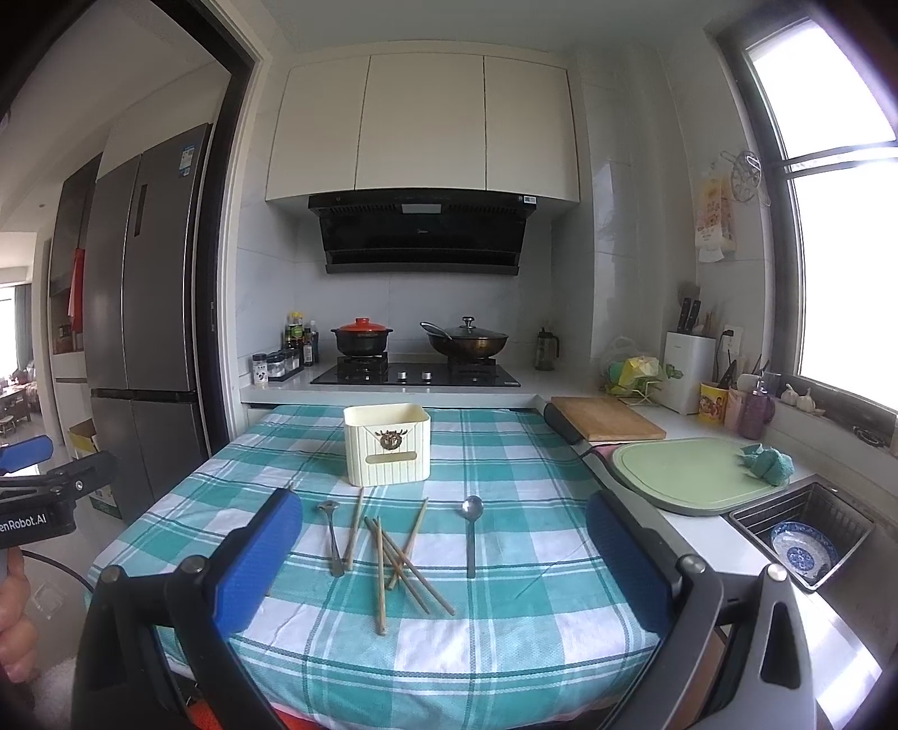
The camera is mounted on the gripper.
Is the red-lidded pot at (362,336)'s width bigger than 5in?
yes
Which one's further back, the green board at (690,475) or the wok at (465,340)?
The wok, it's more distant.
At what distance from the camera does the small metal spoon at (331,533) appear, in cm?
About 46.7cm from the camera.
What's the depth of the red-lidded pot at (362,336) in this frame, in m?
Around 1.301m.
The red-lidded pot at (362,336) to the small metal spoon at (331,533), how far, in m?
Roughly 0.943m.
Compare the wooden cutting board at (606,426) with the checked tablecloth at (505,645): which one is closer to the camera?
Going with the checked tablecloth.
